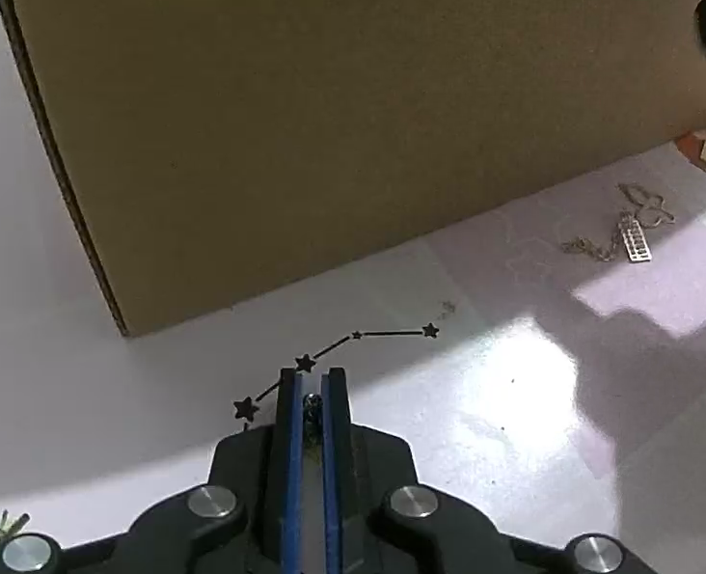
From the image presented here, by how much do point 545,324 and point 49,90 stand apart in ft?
0.421

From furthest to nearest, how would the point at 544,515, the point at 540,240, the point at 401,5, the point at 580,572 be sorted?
the point at 540,240 > the point at 544,515 > the point at 401,5 > the point at 580,572

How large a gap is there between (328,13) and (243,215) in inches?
1.87

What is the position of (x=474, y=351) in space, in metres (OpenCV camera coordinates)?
(0.030, 0.016, 0.146)

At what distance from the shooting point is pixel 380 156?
0.414 ft

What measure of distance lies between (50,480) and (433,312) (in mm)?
101

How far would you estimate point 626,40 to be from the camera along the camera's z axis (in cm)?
13.3

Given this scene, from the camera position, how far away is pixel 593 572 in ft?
0.217

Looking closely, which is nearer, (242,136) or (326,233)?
(242,136)

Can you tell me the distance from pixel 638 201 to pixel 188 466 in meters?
0.161

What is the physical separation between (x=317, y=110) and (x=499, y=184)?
0.241 ft

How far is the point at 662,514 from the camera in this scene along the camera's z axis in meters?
0.123

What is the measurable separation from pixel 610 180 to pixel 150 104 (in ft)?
0.513

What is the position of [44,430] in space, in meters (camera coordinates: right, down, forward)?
(-0.070, 0.034, 0.121)

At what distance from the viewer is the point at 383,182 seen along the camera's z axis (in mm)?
135

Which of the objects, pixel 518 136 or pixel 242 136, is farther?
pixel 518 136

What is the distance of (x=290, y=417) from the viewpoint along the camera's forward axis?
10.4 cm

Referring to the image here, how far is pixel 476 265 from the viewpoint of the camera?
161mm

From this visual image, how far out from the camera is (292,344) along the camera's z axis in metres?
0.142

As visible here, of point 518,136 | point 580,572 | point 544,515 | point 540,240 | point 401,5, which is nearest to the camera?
point 580,572

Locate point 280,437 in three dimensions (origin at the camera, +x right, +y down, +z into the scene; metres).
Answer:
(-0.012, 0.026, 0.098)

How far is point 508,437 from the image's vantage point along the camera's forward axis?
0.436 feet

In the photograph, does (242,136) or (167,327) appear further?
(167,327)
